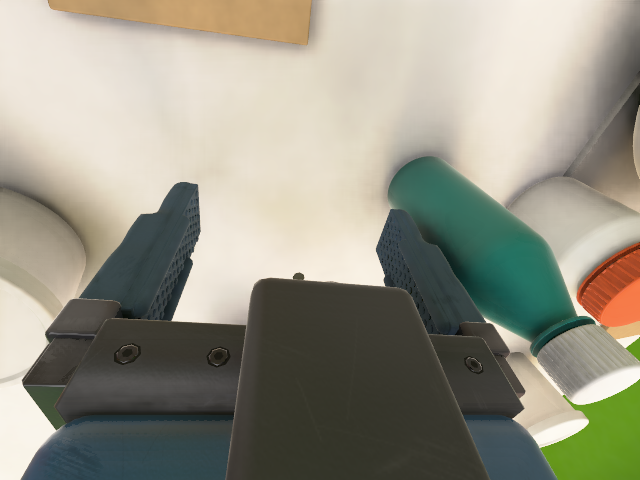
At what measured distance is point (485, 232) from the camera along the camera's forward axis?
13.1 cm

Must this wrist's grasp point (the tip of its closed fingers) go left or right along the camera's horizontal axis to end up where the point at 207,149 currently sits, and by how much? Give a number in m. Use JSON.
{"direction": "left", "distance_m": 0.049}

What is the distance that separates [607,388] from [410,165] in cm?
13.5

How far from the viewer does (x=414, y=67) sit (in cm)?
16.0

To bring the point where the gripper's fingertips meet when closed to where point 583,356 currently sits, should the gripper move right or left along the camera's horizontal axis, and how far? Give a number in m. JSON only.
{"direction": "right", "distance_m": 0.097}

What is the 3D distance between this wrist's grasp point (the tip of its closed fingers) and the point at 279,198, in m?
0.040

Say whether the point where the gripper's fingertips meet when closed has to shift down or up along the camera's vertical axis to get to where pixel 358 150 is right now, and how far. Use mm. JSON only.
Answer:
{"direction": "up", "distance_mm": 43}

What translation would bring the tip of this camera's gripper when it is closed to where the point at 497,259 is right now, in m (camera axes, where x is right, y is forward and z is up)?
(0.084, -0.035, -0.018)

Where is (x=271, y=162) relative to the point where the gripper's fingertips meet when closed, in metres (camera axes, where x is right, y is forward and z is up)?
(-0.016, 0.019, 0.035)

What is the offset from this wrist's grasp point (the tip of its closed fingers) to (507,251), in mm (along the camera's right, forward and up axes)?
(88, -35, -15)

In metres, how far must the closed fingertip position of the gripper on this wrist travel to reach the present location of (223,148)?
0.057

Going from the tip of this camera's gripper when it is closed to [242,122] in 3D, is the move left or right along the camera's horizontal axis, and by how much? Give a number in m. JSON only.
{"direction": "left", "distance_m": 0.028}

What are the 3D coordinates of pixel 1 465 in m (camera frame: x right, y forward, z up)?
(-0.337, 0.320, -0.239)

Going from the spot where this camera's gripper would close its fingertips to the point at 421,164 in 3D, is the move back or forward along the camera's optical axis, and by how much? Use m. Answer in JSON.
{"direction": "forward", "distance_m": 0.026}

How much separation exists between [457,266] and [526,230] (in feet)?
0.103

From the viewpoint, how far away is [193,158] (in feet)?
0.546

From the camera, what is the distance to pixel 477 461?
0.037 metres

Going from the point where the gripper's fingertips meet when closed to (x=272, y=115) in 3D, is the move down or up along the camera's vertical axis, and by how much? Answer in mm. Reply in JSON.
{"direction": "up", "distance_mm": 56}

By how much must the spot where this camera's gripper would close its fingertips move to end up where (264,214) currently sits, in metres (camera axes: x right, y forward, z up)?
(-0.024, 0.039, 0.006)
